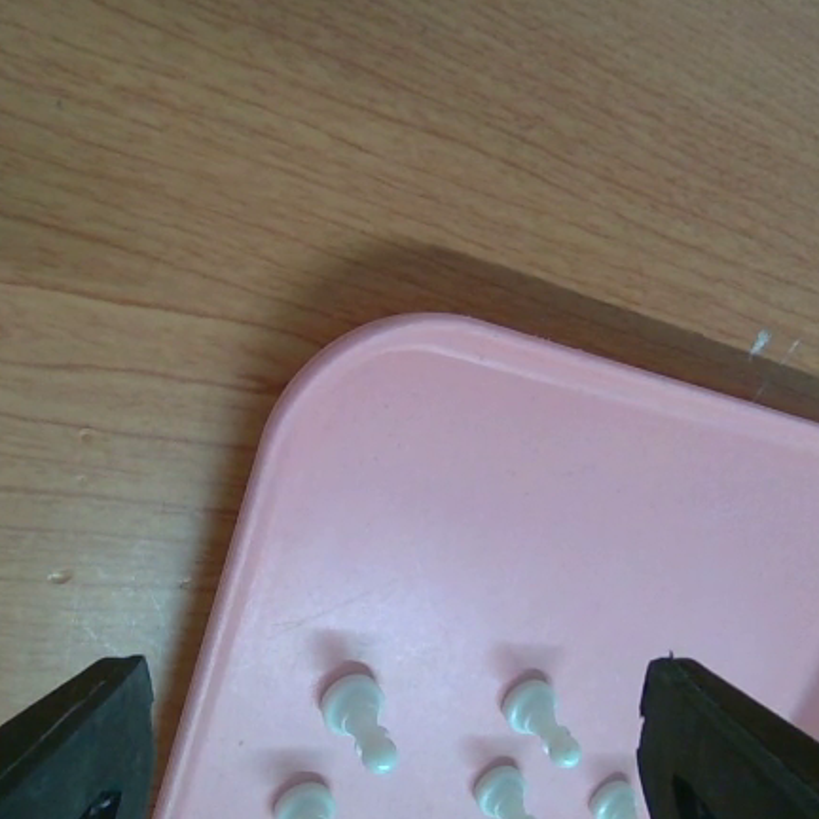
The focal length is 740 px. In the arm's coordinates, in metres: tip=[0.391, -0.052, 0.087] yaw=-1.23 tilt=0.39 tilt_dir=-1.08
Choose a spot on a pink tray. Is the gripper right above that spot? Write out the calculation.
Pink tray: pixel (482, 503)
Going straight down, the gripper lands at: (275, 489)
Gap right in the image ≈ 0.049 m
Gap up in the image ≈ -0.013 m
Image right, in the arm's axes = (cos(yaw), sin(yaw)) = (cos(-1.23), sin(-1.23)) = (0.334, -0.942)
Image up, in the arm's axes = (-sin(yaw), cos(yaw)) = (0.942, 0.334)
Move = gap right * image right + gap up * image up = 0.049 * (0.334, -0.942) + (-0.013) * (0.942, 0.334) = (0.004, -0.050) m
New position = tip + move = (0.391, -0.052) + (0.004, -0.050) = (0.395, -0.102) m
Length of the move = sqrt(0.004^2 + (-0.050)^2) = 0.050 m
Lined up (within 0.02 m)? 0.050 >= 0.02, so no
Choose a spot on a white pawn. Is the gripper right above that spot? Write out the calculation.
White pawn: pixel (351, 706)
Going straight down, the gripper lands at: (275, 489)
Gap right in the image ≈ 0.013 m
Gap up in the image ≈ -0.058 m
Image right, in the arm's axes = (cos(yaw), sin(yaw)) = (cos(-1.23), sin(-1.23)) = (0.334, -0.942)
Image up, in the arm's axes = (-sin(yaw), cos(yaw)) = (0.942, 0.334)
Move = gap right * image right + gap up * image up = 0.013 * (0.334, -0.942) + (-0.058) * (0.942, 0.334) = (-0.050, -0.032) m
New position = tip + move = (0.391, -0.052) + (-0.050, -0.032) = (0.341, -0.084) m
Length of the move = sqrt((-0.050)^2 + (-0.032)^2) = 0.059 m
Lined up (within 0.02 m)? 0.059 >= 0.02, so no
